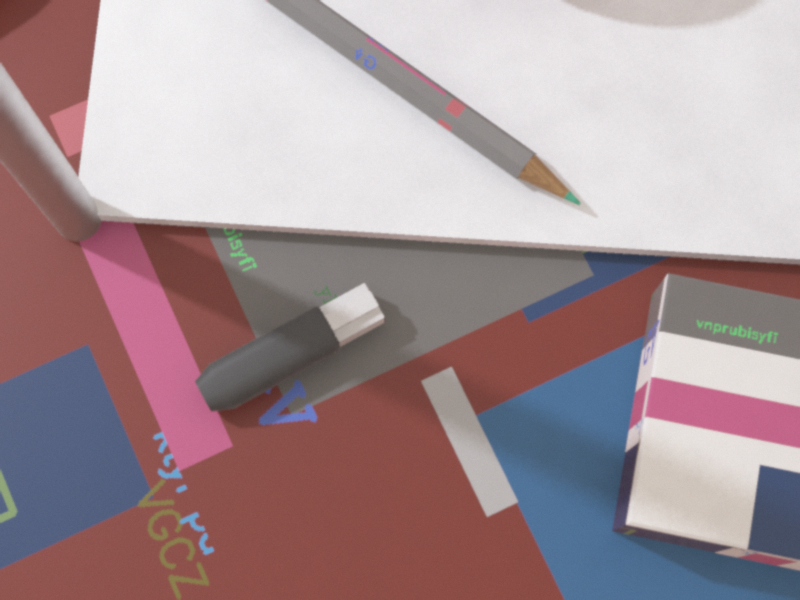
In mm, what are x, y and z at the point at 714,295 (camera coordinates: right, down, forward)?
(86, -1, 372)

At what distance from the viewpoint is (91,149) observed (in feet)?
1.317

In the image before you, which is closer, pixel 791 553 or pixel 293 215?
pixel 791 553

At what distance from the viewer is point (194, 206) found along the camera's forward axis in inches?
15.64

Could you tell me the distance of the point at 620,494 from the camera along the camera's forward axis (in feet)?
1.246

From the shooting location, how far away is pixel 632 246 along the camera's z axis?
0.395m

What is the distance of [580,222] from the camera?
15.63 inches

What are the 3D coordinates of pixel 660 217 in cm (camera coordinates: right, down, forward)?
(7.6, -2.4, 39.7)

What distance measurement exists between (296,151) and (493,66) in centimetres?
6.5

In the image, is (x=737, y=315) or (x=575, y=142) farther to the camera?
(x=575, y=142)

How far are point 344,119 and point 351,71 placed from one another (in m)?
0.015

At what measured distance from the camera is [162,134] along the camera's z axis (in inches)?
15.85

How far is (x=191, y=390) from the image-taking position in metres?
0.391

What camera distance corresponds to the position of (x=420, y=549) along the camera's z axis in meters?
0.381

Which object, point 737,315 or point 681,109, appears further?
point 681,109

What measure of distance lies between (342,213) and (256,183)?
0.088 ft

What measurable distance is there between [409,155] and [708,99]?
91 mm
